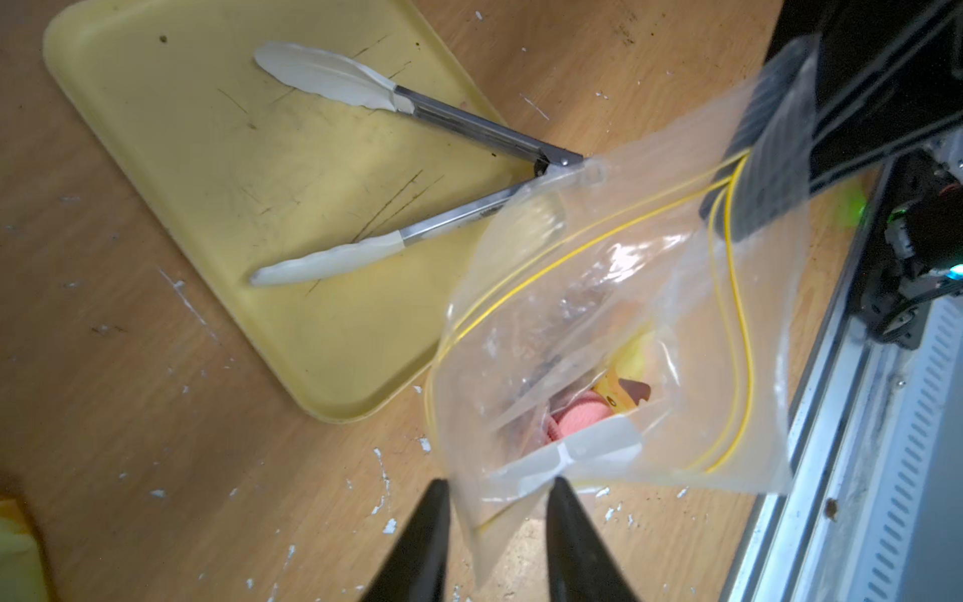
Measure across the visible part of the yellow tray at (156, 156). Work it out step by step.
Actual size ≈ 23.0 cm
Edges: (176, 244), (444, 43)
Size in the image = √((444 − 176)² + (244 − 43)²) = 335 px
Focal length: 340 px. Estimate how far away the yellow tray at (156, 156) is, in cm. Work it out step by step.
Depth = focal length × actual size / size in the image = 340 × 23.0 / 335 = 23.3 cm
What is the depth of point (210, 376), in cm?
20.3
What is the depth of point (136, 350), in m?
0.198
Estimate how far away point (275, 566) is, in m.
0.194
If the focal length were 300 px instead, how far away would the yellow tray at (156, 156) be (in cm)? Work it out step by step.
Depth = focal length × actual size / size in the image = 300 × 23.0 / 335 = 20.6 cm
